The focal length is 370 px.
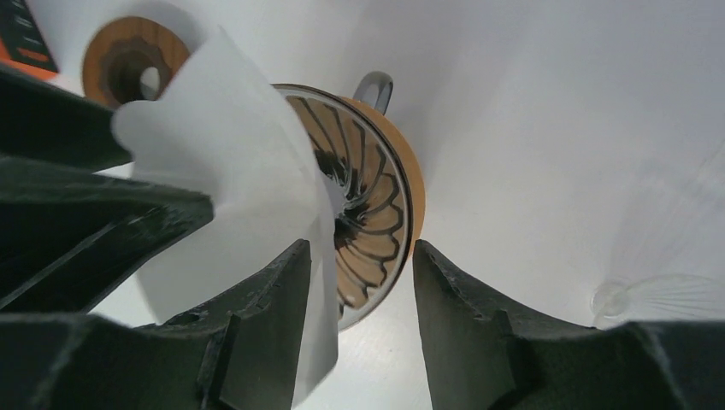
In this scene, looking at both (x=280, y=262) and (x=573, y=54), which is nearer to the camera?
(x=280, y=262)

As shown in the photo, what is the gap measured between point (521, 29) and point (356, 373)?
12.73 inches

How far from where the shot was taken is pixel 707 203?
0.278 metres

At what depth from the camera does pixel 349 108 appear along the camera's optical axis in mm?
149

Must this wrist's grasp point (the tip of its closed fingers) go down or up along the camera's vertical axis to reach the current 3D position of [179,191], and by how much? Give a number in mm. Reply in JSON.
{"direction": "up", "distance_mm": 22}

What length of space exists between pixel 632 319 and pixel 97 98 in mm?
482

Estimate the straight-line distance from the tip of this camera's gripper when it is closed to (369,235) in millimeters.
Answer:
9

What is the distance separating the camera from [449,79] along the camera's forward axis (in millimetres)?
293

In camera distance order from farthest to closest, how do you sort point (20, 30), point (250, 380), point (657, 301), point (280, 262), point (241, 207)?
point (20, 30) > point (657, 301) > point (241, 207) > point (280, 262) > point (250, 380)

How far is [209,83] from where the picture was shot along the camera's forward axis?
126 millimetres

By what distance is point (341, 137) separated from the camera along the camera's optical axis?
0.155 metres

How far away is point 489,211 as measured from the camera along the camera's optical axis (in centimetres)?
30.2

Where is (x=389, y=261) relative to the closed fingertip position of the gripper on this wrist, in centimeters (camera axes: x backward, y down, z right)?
(-0.4, 0.7, 1.1)

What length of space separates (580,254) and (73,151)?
0.332 m

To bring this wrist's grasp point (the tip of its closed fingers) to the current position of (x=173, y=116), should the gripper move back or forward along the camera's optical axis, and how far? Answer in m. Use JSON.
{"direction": "back", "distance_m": 0.024}

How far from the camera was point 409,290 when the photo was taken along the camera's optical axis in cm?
32.2

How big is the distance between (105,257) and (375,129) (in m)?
0.105

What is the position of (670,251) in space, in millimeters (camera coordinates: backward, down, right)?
(-287, 37, 240)

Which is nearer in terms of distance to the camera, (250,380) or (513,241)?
(250,380)

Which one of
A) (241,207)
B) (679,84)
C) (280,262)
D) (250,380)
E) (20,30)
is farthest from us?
(20,30)

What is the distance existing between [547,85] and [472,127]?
0.064 meters

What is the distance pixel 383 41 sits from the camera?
0.970ft

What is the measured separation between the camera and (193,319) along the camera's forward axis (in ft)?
0.236

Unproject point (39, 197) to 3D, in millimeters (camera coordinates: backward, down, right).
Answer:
(-90, -2, -81)

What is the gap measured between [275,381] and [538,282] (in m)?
0.272

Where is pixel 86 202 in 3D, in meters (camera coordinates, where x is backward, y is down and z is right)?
(-0.101, -0.001, -0.077)
